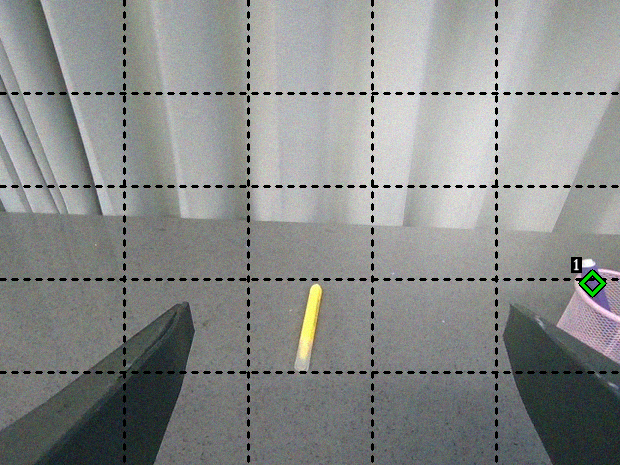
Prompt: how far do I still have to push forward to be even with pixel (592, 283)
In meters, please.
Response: 0.243 m.

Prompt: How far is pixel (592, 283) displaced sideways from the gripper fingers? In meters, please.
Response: 0.284 m right.

